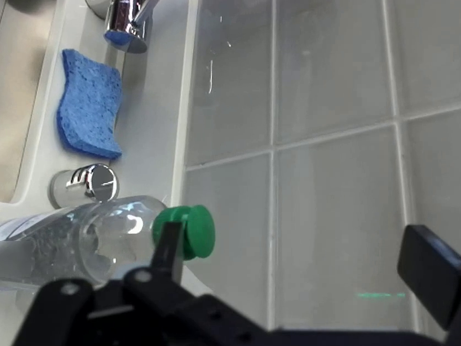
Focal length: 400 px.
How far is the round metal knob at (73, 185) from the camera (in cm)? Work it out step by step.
Physical span ≈ 6.6 cm
Edges: (48, 190), (117, 179)
Span in the image = √((117 − 48)² + (190 − 179)²) = 70 px
Depth = focal length × physical span ÷ span in the image = 400 × 6.6 ÷ 70 = 37.7 cm
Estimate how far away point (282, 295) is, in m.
0.313
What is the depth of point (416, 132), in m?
0.291
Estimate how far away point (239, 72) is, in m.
0.406
